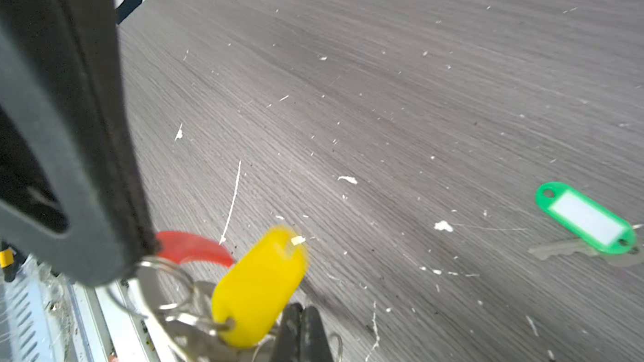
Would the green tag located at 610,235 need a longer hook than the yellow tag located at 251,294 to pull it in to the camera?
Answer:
yes
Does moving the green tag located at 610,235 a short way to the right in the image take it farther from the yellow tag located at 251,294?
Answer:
yes
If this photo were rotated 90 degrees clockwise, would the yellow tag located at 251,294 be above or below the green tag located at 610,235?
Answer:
above
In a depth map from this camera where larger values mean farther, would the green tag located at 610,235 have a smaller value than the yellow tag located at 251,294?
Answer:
no
